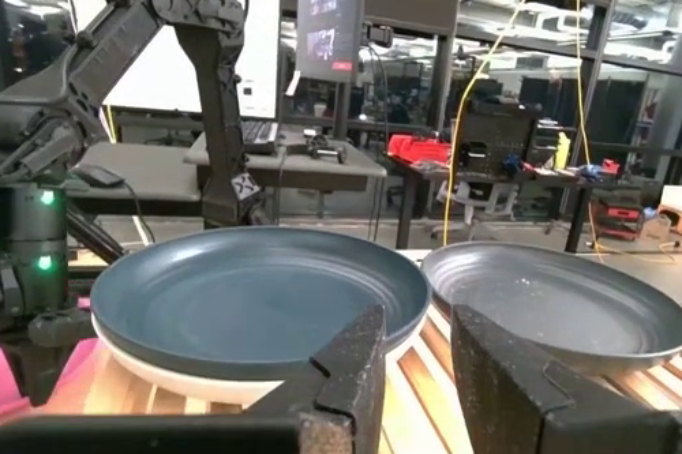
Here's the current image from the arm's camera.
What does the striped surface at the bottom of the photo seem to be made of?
It seems to be made of wood.
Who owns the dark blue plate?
I can't tell from the photo who owns it.
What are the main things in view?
Plates, a robot arm, gripper jaws, desks, screens and cables
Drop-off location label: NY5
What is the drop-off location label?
NY5
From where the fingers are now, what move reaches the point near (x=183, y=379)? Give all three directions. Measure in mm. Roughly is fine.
96 mm left / 64 mm down / 60 mm forward.
